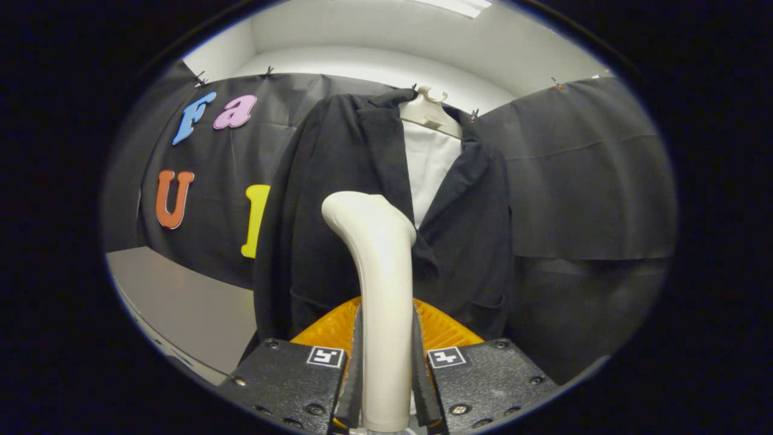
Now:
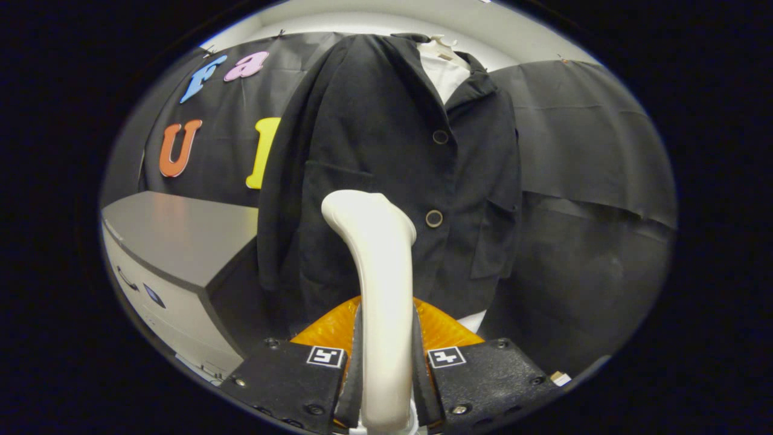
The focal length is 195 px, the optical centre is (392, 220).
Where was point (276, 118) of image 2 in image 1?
[266, 186]
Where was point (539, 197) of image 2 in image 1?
[533, 260]
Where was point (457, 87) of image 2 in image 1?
[445, 176]
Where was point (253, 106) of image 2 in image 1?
[243, 166]
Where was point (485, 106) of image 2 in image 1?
[476, 190]
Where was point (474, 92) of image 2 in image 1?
[463, 182]
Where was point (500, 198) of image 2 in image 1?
[487, 295]
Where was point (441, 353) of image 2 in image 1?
on the gripper
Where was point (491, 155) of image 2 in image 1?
[479, 256]
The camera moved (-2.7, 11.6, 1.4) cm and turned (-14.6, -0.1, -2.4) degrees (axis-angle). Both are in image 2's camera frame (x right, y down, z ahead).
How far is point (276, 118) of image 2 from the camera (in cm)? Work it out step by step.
Match in image 1: (266, 186)
Lens distortion: too large to triangulate
Depth ≈ 50.5 cm
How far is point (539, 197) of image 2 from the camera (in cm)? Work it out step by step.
Match in image 1: (533, 260)
Lens distortion: too large to triangulate
Depth ≈ 46.8 cm
